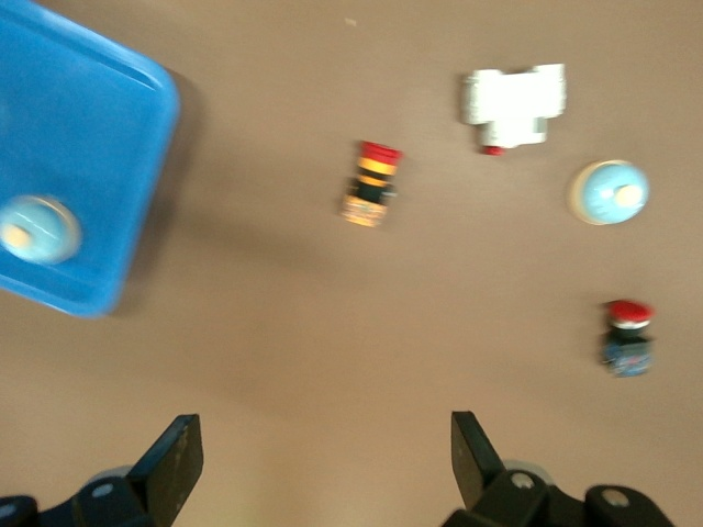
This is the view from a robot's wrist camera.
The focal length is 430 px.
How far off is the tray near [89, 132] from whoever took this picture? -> 40.6 centimeters
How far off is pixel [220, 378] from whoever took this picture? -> 48.6 centimeters
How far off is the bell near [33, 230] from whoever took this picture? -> 39.2 centimeters
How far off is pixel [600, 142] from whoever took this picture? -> 41.9 centimeters
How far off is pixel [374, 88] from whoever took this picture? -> 40.2 centimeters
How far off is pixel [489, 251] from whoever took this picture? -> 44.8 centimeters
